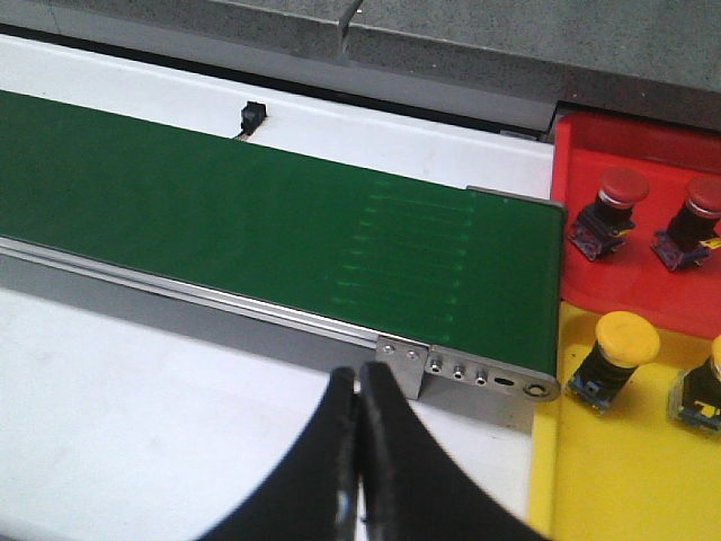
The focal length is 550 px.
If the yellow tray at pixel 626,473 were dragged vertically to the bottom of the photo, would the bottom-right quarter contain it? Yes
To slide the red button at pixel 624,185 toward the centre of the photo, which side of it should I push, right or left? Right
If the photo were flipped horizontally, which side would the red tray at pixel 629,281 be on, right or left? Left
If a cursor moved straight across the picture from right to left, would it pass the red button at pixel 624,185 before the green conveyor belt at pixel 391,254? Yes
